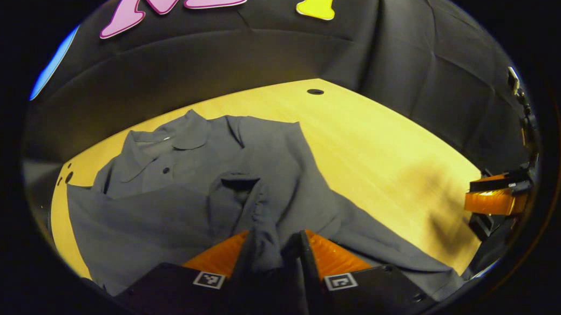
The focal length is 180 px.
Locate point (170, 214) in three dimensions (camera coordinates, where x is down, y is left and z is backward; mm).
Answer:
(79, 134, -169)

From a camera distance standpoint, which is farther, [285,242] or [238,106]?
[238,106]

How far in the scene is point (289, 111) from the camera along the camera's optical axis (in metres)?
0.400

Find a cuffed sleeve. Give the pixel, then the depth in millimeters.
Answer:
(253, 212), 171 millimeters

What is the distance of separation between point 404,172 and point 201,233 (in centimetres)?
33.8

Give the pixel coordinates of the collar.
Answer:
[172, 139]

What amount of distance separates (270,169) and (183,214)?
134 millimetres

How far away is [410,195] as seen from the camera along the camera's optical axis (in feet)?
0.738

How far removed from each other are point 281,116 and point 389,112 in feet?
1.104

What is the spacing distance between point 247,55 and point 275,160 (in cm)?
36.8

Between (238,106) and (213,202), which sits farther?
(238,106)

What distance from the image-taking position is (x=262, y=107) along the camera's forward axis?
0.414 m

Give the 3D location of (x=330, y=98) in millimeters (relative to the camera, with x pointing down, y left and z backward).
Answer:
(-198, -148, -468)

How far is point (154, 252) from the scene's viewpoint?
0.394 feet

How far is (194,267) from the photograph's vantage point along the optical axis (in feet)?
0.228

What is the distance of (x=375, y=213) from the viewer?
8.11 inches

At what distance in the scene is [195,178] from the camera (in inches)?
8.71

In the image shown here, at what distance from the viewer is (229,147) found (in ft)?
0.926

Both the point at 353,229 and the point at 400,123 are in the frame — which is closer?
the point at 353,229

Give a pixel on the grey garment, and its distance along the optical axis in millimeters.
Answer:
[194,196], 194 millimeters
